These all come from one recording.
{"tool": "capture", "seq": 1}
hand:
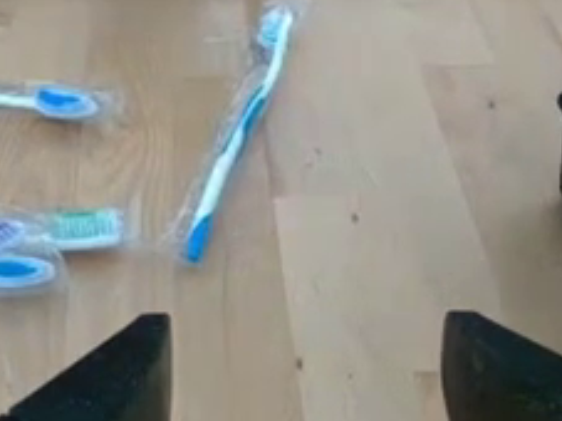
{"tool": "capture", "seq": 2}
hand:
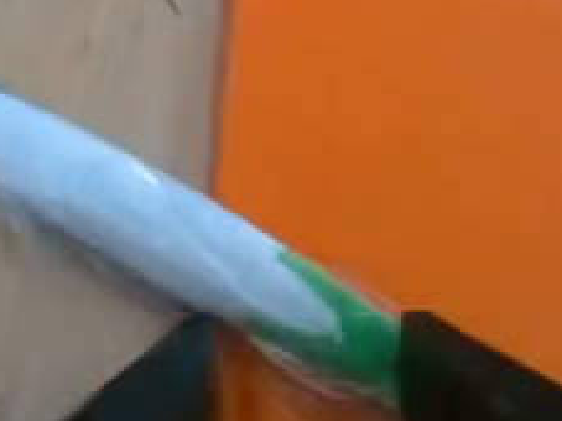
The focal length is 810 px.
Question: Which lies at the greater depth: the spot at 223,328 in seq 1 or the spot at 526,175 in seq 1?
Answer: the spot at 526,175 in seq 1

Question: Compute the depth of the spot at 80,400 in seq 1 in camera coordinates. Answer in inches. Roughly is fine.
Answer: approximately 3 inches

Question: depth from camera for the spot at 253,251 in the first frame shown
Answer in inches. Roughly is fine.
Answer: approximately 14 inches

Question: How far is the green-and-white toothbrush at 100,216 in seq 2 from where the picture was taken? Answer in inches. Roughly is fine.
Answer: approximately 4 inches

